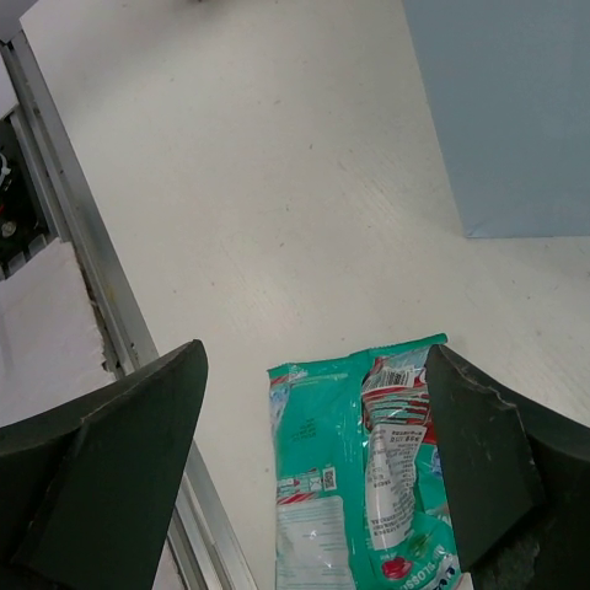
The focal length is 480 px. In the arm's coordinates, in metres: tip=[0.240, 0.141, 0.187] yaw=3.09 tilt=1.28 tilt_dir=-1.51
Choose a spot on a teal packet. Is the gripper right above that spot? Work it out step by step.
Teal packet: pixel (361, 479)
Where the gripper would land: (403, 415)
Error right in the picture ≈ -0.024 m
Error up in the picture ≈ -0.033 m
Picture right, in the arm's axes = (cos(yaw), sin(yaw)) = (cos(3.09), sin(3.09)) = (-0.999, 0.052)
Picture up, in the arm's axes = (-sin(yaw), cos(yaw)) = (-0.052, -0.999)
Move = error right × picture right + error up × picture up = -0.024 × (-0.999, 0.052) + (-0.033) × (-0.052, -0.999) = (0.026, 0.032) m
Goal = tip + move = (0.240, 0.141) + (0.026, 0.032) = (0.266, 0.173) m
Distance to move = √(0.026² + 0.032²) = 0.041 m
Lined up (within 0.02 m)? 0.041 ≥ 0.02, so no
